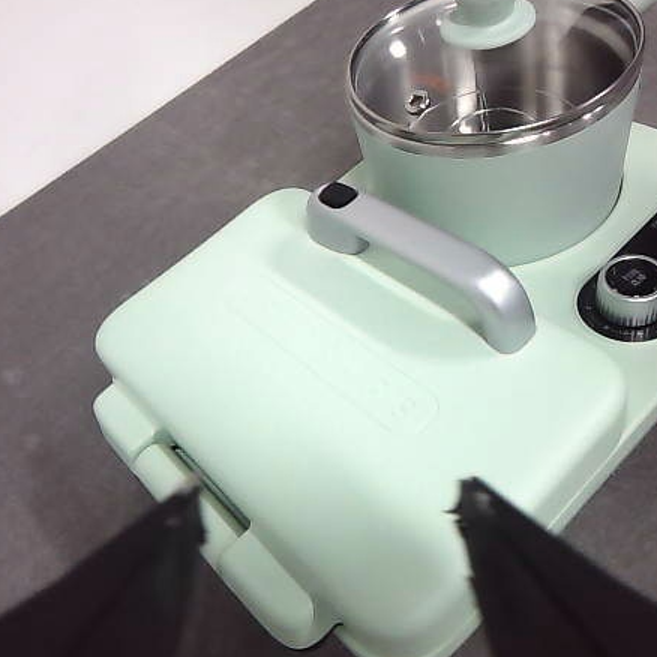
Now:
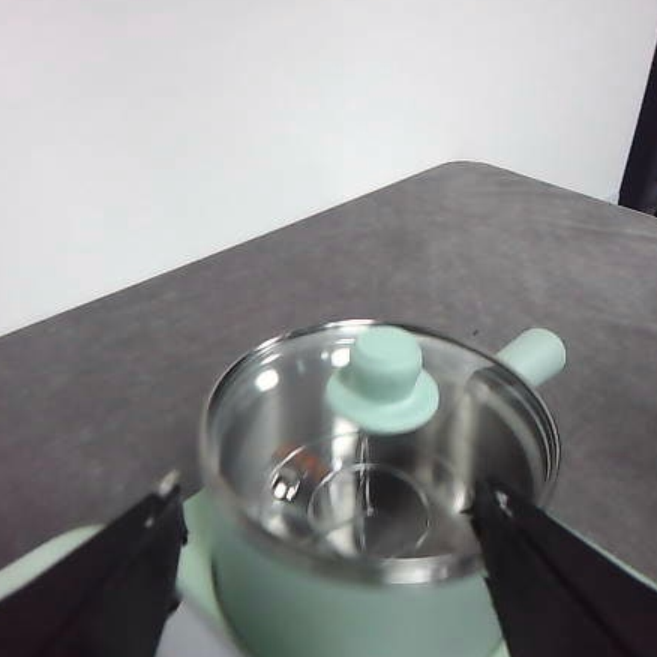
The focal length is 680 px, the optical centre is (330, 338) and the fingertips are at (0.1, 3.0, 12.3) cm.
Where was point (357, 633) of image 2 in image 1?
[495, 197]
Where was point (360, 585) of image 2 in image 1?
[490, 154]
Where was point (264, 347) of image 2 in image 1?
[389, 17]
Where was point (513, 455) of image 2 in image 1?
[600, 57]
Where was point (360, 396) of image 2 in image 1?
[469, 26]
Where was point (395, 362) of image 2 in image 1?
out of view
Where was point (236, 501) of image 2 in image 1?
[388, 125]
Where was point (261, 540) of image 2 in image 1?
[413, 144]
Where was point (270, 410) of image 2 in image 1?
[405, 75]
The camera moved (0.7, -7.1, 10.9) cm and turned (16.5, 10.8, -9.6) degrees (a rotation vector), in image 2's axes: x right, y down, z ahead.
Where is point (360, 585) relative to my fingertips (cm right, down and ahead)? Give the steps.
Match in image 1: (490, 154)
Lens distortion: small
Without the rotation = (490, 154) rotated by (-16.5, -10.8, 9.6) degrees = (367, 373)
Shift in y = 373 - 585 = -212 px
Pixels from centre = 373 - 338 = 35 px
Depth = (focal length × move down - pixels from centre × move ahead) / shift = (680 × (-7.1) - 35 × 10.9) / (-212) = (-4828 - 381.5) / (-212) = -5209.5 / (-212) = 24.6 cm
Right of the camera = (x - centre x) × depth / focal length = (360 - 330) × 24.6 / 680 = 1.1 cm
Down from the camera = (y - centre y) × depth / focal length = (585 - 338) × 24.6 / 680 = 8.9 cm
Offset = (right, down, depth) - fingertips = (1.1, 8.9, 24.6) - (0.1, 3.0, 12.3) = (1.0, 5.9, 12.3) cm
Between the fingers? no
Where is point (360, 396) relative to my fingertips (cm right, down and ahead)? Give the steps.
Match in image 1: (469, 26)
Lens distortion: small
Without the rotation = (469, 26) rotated by (-16.5, -10.8, 9.6) degrees = (362, 259)
Shift in y = 259 - 396 = -137 px
Pixels from centre = 259 - 338 = -79 px
Depth = (focal length × move down - pixels from centre × move ahead) / shift = (680 × (-7.1) - (-79) × 10.9) / (-137) = (-4828 - (-861.1)) / (-137) = -3966.9 / (-137) = 29.0 cm
Right of the camera = (x - centre x) × depth / focal length = (360 - 330) × 29.0 / 680 = 1.3 cm
Down from the camera = (y - centre y) × depth / focal length = (396 - 338) × 29.0 / 680 = 2.5 cm
Offset = (right, down, depth) - fingertips = (1.3, 2.5, 29.0) - (0.1, 3.0, 12.3) = (1.2, -0.5, 16.7) cm
Between the fingers? no
